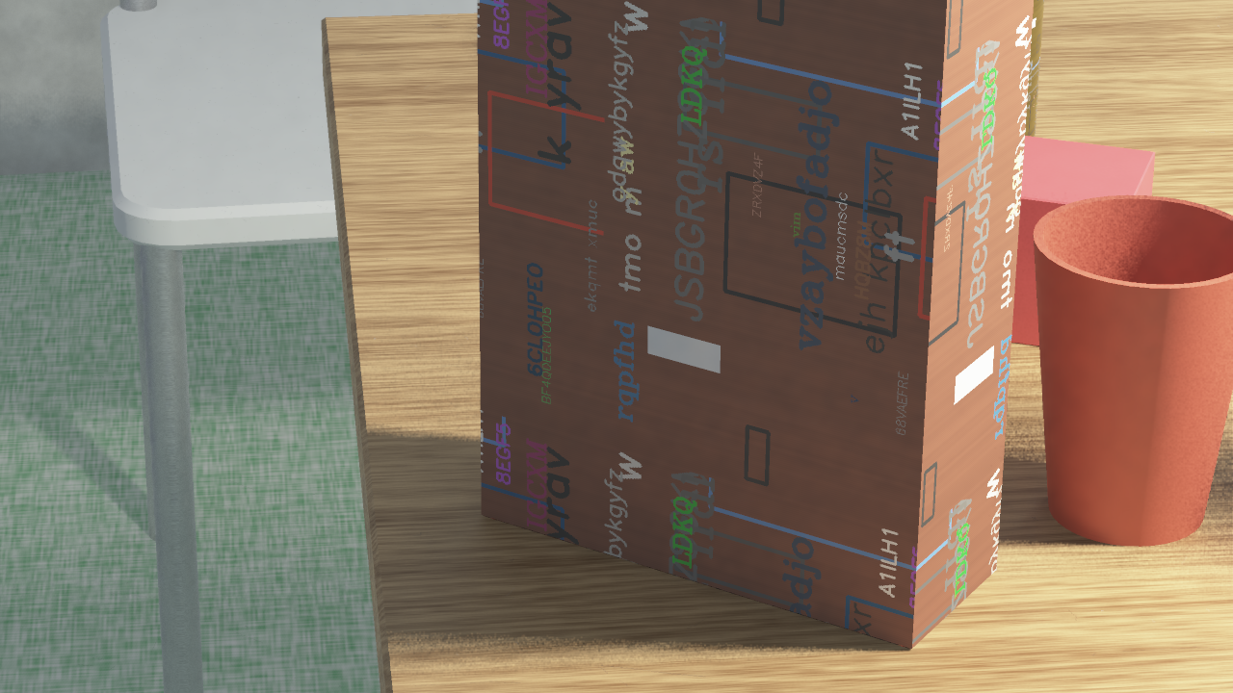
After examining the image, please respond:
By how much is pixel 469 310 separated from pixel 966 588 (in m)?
0.267

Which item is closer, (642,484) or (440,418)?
(642,484)

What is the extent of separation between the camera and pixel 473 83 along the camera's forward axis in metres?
1.489

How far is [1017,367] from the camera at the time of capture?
49.03 inches

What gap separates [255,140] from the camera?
2.419 metres

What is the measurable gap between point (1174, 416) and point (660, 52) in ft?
0.682

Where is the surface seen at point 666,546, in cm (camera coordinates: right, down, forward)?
(1.6, 6.3, 110.4)

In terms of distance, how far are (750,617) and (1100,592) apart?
0.112 meters

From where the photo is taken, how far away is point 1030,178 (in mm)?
1253

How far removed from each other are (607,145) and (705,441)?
9.8cm

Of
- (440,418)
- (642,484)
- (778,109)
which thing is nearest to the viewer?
(778,109)

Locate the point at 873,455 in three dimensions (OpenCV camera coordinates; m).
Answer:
(0.077, 0.033, 1.047)

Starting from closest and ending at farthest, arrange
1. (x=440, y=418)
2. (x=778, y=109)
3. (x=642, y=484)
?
1. (x=778, y=109)
2. (x=642, y=484)
3. (x=440, y=418)

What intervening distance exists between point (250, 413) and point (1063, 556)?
78.38 inches

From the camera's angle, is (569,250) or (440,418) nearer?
(569,250)

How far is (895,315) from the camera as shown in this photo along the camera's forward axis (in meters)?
1.024

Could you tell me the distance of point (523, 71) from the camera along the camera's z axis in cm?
106.4

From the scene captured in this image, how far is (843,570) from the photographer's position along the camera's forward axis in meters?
1.069

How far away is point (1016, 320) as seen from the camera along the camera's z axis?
125.9 centimetres

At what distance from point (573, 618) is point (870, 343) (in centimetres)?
13.3

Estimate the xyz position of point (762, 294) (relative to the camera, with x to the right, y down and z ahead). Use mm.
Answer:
(44, -16, 1047)

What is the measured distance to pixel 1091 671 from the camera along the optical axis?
3.467 feet
